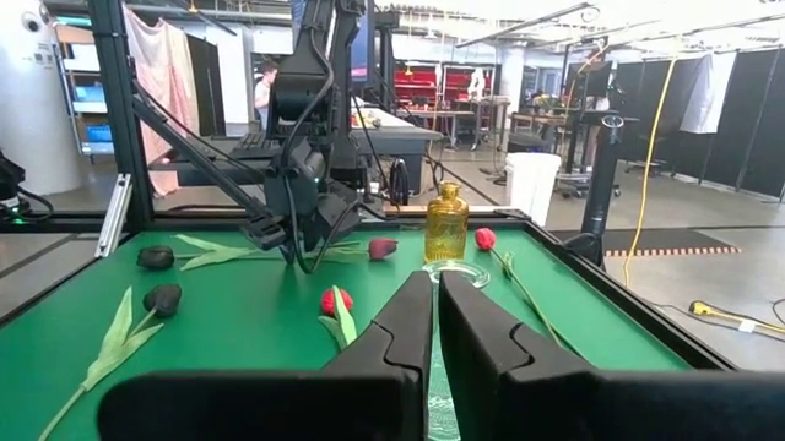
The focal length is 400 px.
Q: Which vertical direction in the frame gets the leaf at column 331, row 324 over to the flower stem at column 80, row 391?
A) down B) up
A: A
Q: Relative to the leaf at column 331, row 324, is the gripper on the left side?
A) No B) Yes
A: A
Q: Which way must the green tulip stem at column 140, row 326 move to reach the leaf at column 331, row 324, left or right?
A) left B) right
A: B
Q: Does the leaf at column 331, row 324 appear to the left or to the right of the flower stem at column 80, row 391 in the frame?
A) left B) right
A: B
Q: After the gripper moves 10 in in its pointing direction, are the fingertips beyond the point level with the flower stem at column 80, row 391?
A) Yes B) No
A: A
